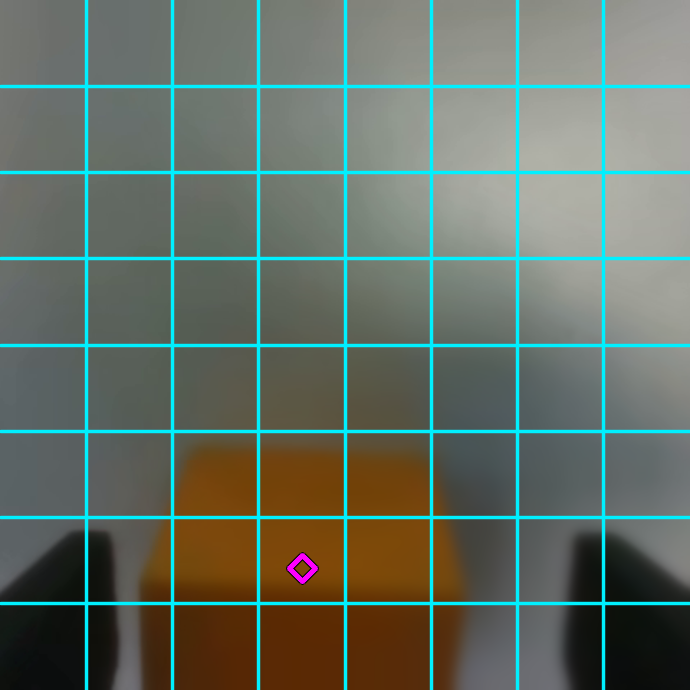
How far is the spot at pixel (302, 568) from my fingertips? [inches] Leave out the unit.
0.9

